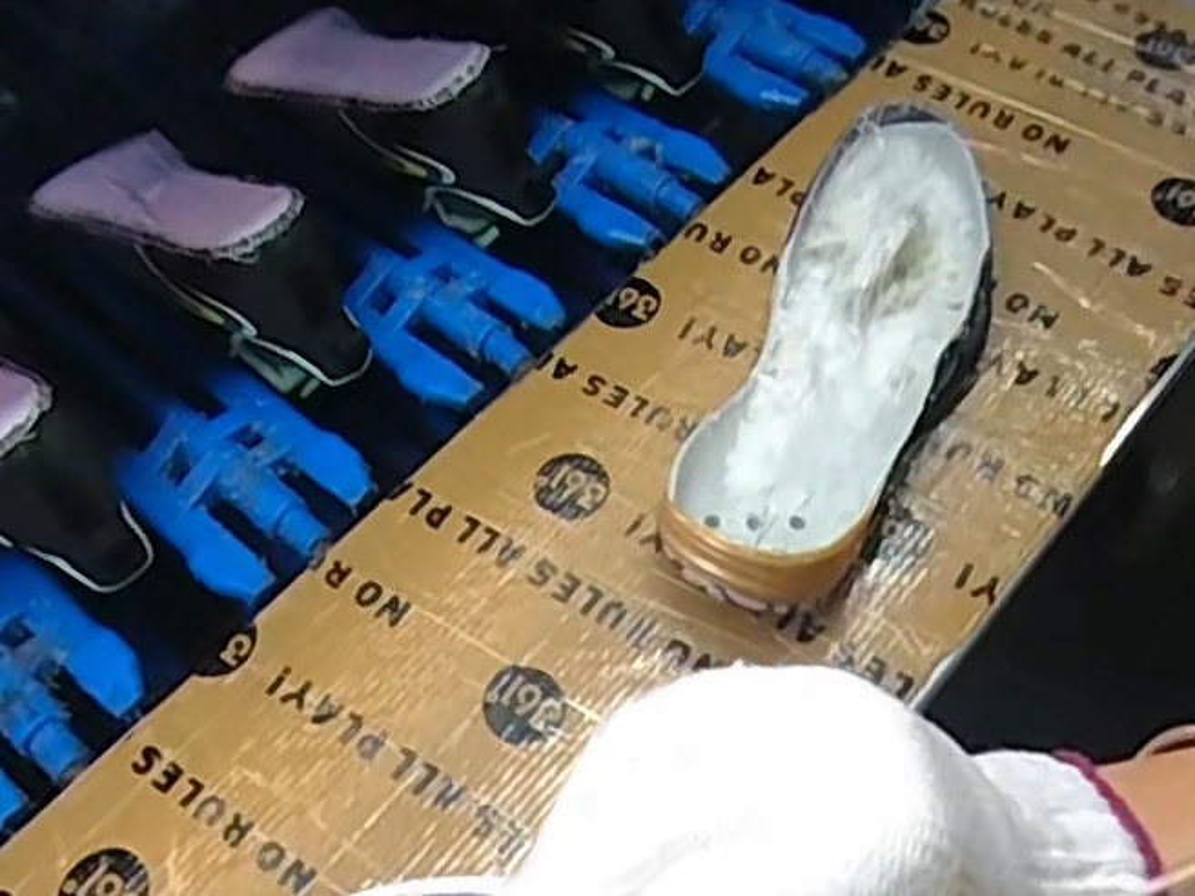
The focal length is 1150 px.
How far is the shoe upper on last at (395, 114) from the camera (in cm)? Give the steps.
Edge pixels: (245, 53), (552, 212)
Actual size ≈ 18.9 cm
Size in pixels = sqrt((552 - 245)^2 + (212 - 53)^2) = 346 px
Distance = focal length * actual size / size in pixels = 1150 * 18.9 / 346 = 62.8 cm
